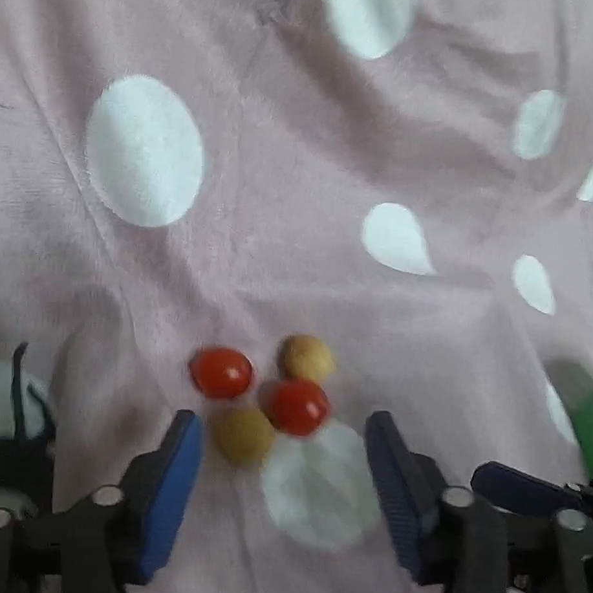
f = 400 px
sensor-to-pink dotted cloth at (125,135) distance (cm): 15.4
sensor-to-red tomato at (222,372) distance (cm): 18.7
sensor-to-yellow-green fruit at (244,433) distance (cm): 17.5
